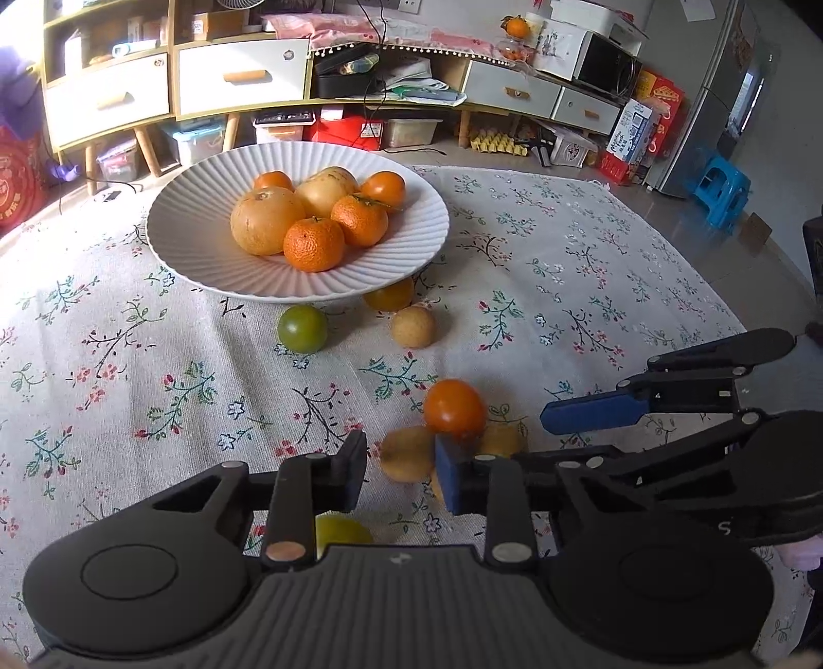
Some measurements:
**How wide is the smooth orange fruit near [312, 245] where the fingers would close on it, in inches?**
~1.4 inches

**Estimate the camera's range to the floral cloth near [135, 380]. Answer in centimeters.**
~16.3 centimeters

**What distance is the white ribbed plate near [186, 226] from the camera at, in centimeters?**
~21.3 centimeters

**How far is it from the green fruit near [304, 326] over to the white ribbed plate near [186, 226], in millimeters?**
~117 millimeters

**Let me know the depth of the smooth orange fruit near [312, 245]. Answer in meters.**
~0.203 meters

